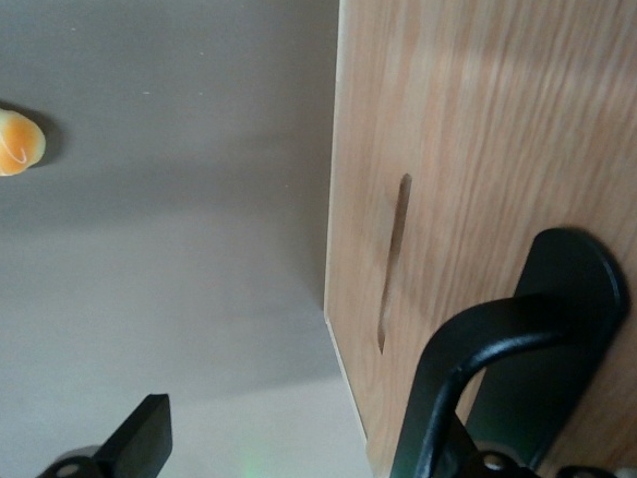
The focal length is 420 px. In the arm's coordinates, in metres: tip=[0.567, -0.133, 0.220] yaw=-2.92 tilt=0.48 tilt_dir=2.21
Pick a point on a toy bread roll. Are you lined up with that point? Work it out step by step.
Toy bread roll: at (9, 143)
Going straight down, the gripper lands at: (248, 157)
Gap right in the picture ≈ -0.153 m
Gap up in the picture ≈ 0.036 m
Picture right, in the arm's axes = (cos(yaw), sin(yaw)) = (cos(-2.92), sin(-2.92)) = (-0.976, -0.220)
Picture up, in the arm's axes = (-sin(yaw), cos(yaw)) = (0.220, -0.976)
Move = gap right * picture right + gap up * picture up = -0.153 * (-0.976, -0.220) + 0.036 * (0.220, -0.976) = (0.157, -0.001) m
Target = tip + move = (0.567, -0.133) + (0.157, -0.001) = (0.724, -0.134) m
Distance to move = sqrt(0.157^2 + (-0.001)^2) = 0.157 m
Lined up (within 0.02 m)? 0.157 >= 0.02, so no
